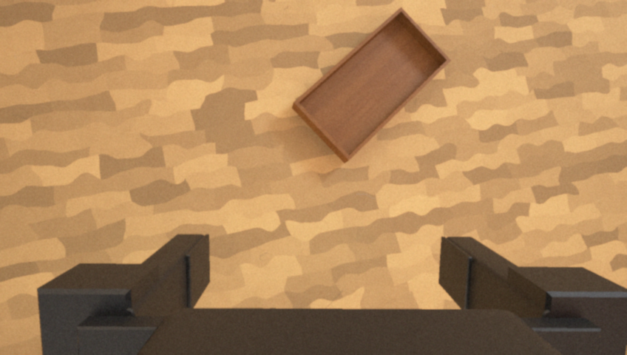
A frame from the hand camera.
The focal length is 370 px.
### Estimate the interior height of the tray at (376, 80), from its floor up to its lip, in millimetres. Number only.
8

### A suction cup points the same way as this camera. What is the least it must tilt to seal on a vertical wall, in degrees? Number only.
78

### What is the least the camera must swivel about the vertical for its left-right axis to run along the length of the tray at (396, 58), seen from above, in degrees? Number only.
44

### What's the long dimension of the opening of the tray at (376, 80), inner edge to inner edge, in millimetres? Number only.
84

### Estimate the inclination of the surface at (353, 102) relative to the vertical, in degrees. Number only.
90

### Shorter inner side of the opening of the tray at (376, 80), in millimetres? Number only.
39

